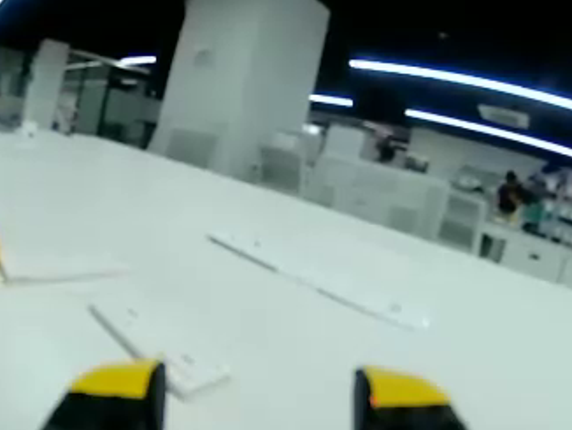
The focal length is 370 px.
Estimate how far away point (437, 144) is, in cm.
413.9
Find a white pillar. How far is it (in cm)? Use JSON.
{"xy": [253, 28], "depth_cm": 294.7}
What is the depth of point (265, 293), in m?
0.317
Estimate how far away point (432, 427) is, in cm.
6.6
